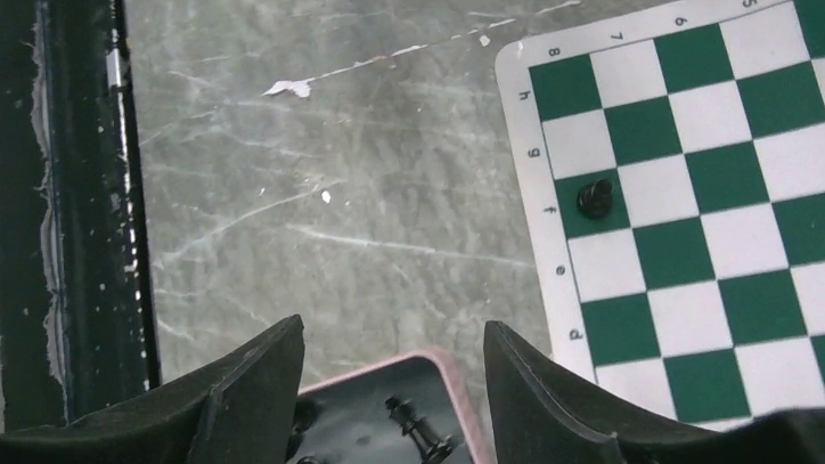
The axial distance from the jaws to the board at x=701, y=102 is 7.0 in.
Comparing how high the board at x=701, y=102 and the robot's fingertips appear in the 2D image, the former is higher.
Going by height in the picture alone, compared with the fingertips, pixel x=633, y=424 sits lower.
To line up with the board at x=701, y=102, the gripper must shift right.
